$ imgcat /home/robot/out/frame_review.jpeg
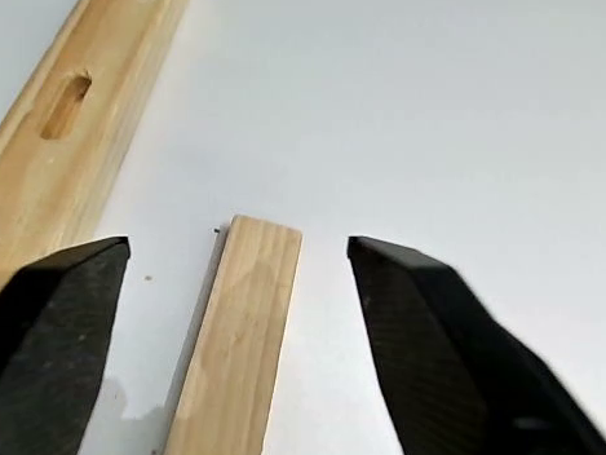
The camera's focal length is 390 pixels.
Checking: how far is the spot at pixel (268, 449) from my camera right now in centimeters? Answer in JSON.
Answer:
{"result_cm": 11.5}
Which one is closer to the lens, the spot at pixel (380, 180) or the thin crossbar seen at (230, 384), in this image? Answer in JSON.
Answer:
{"result": "thin crossbar seen at (230, 384)"}
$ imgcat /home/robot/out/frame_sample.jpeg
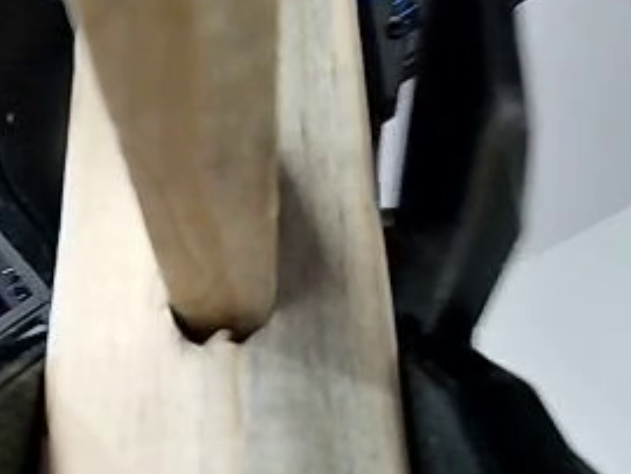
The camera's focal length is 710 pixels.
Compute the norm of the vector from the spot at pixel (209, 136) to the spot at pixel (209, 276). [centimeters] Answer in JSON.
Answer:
{"result_cm": 1.5}
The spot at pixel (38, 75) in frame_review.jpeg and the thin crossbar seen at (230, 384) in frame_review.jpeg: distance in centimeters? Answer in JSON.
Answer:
{"result_cm": 12.4}
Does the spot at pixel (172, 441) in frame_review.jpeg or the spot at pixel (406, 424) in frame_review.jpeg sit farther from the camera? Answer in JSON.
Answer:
{"result": "spot at pixel (172, 441) in frame_review.jpeg"}
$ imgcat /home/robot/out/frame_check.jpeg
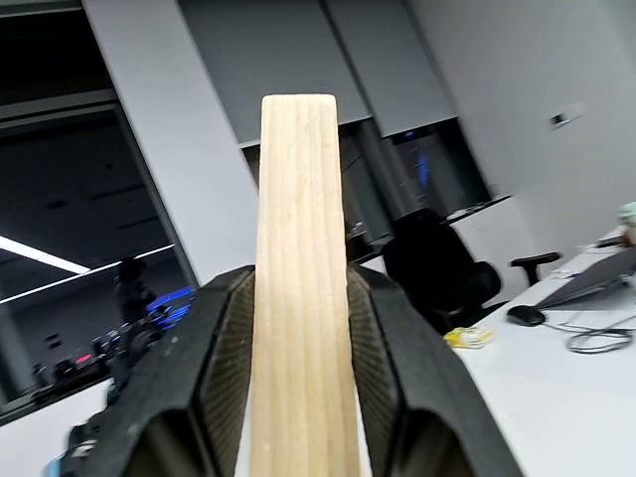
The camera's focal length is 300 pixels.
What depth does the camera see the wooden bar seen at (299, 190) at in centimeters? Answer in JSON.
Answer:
{"result_cm": 10.7}
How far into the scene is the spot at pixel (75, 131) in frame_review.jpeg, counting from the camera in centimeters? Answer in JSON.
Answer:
{"result_cm": 12.0}
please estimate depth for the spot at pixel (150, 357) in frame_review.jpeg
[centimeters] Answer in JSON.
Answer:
{"result_cm": 11.7}
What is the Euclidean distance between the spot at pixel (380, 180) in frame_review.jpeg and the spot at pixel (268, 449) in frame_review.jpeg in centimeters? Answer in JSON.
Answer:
{"result_cm": 10.7}
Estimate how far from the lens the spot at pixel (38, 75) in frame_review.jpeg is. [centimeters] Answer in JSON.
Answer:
{"result_cm": 12.8}
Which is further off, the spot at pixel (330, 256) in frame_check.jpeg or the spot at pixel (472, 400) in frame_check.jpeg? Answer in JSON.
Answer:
{"result": "spot at pixel (330, 256) in frame_check.jpeg"}
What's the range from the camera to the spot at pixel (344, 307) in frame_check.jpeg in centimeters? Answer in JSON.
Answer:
{"result_cm": 9.3}
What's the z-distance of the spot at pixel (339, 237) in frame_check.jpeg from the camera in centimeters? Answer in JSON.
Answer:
{"result_cm": 10.2}
